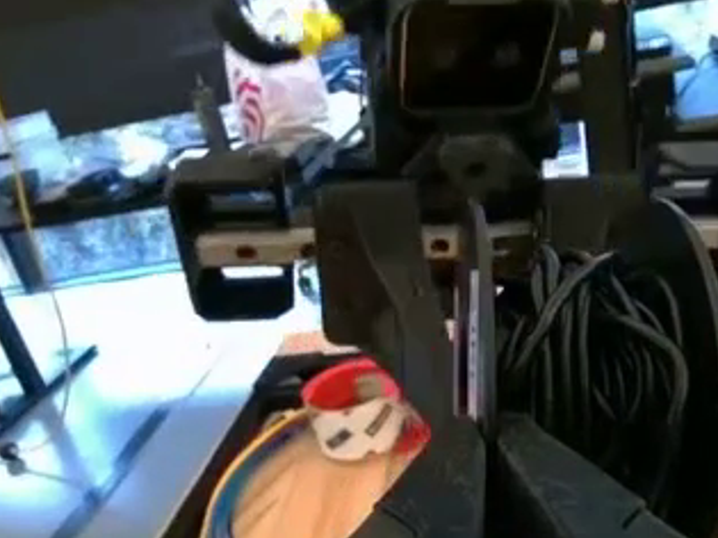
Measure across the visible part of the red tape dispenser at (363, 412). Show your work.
Real size ≈ 8.7 cm
Edges: (344, 364), (380, 453)
Apparent size = √((380 - 344)² + (453 - 364)²) = 96 px
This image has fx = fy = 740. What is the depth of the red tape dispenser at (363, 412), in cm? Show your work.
Distance from the camera = focal length × real size / apparent size = 740 × 8.7 / 96 = 67.1 cm
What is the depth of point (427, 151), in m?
0.235
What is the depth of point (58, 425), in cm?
275.3
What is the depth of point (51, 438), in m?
2.649
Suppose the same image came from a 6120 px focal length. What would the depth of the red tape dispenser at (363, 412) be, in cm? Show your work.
Distance from the camera = focal length × real size / apparent size = 6120 × 8.7 / 96 = 554.6 cm
